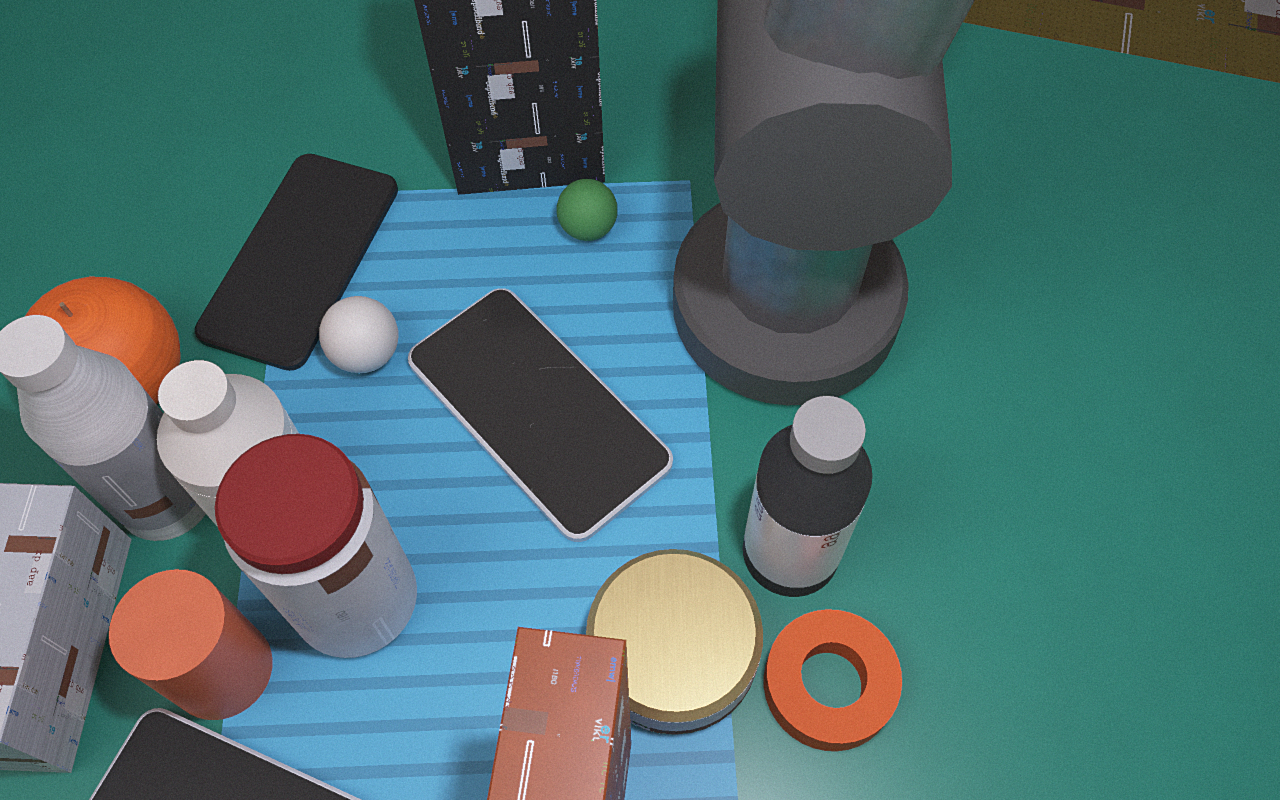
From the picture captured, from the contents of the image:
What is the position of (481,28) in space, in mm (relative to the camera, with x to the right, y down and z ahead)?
(-82, -192, 607)

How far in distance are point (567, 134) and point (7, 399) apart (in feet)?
1.148

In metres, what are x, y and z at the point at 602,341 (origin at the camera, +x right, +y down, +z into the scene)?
(-0.022, -0.034, 0.676)

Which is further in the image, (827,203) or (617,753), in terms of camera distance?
(827,203)

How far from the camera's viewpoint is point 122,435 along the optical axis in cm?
53.4

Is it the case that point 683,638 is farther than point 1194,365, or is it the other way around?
point 1194,365

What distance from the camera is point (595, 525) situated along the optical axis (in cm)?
61.5

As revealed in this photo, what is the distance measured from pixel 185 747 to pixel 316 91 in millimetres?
420

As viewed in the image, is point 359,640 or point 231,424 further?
point 359,640

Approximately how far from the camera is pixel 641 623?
563mm

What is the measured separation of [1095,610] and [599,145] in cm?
37.7

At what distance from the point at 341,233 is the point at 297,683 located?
0.267 meters

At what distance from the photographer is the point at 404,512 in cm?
62.8

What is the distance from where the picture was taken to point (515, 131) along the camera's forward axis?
679 millimetres

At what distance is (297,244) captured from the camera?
0.699 m

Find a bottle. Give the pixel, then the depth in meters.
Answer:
(95, 426), 0.521 meters

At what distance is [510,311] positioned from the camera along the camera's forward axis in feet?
2.219

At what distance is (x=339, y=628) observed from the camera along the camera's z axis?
54.4cm
